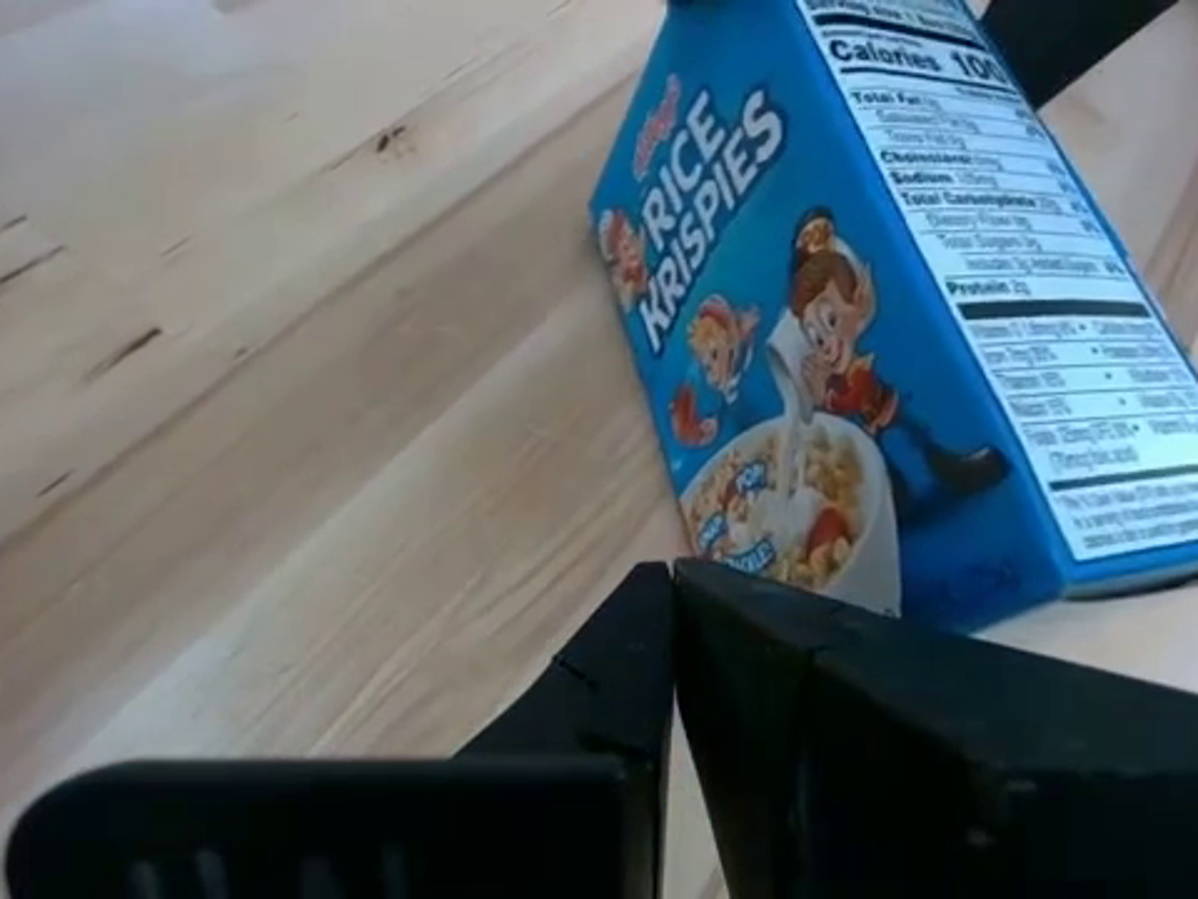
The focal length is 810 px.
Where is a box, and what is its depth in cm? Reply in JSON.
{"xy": [954, 450], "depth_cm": 11.3}
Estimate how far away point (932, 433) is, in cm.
11.7
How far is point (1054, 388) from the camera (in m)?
0.114
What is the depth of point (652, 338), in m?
0.191
